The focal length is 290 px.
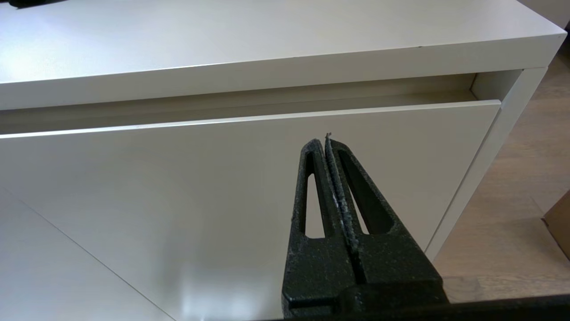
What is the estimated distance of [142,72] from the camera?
212mm

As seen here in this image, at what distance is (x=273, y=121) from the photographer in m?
0.23
